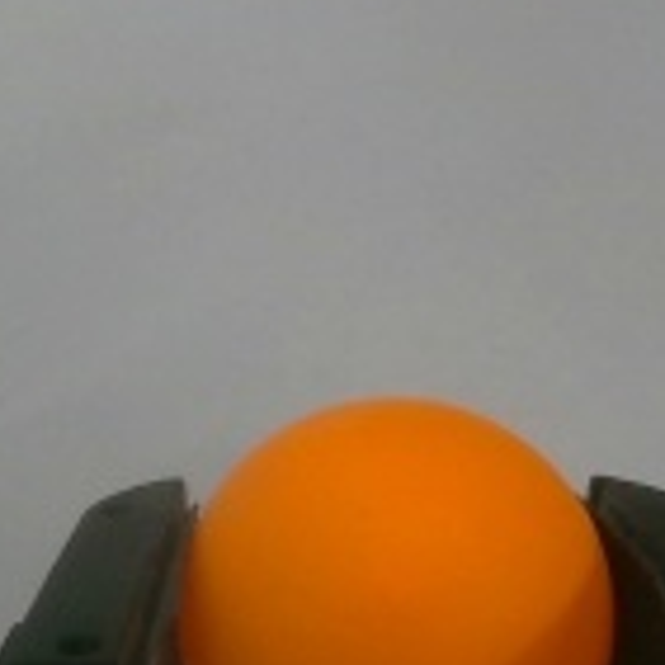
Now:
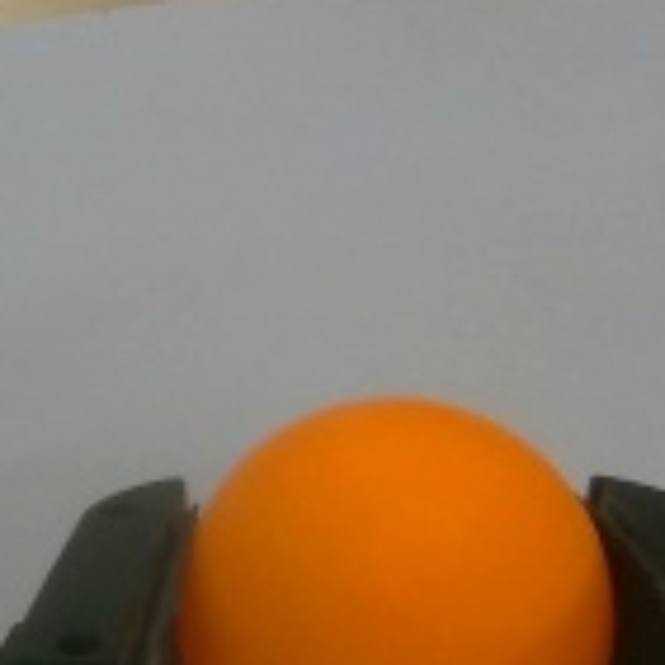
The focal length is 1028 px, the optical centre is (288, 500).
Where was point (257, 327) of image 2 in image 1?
out of view
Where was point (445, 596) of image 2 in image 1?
moved
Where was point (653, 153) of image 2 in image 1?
out of view
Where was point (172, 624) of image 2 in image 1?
on the gripper
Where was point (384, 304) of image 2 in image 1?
out of view
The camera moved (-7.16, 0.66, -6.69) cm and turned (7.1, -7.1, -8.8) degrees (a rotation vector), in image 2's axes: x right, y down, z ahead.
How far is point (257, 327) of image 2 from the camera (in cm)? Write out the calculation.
Match in image 1: out of view, so can't triangulate
Estimated depth ≈ 27.3 cm
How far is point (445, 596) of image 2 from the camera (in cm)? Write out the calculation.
Match in image 1: it moved, so can't triangulate
Estimated depth ≈ 7.0 cm
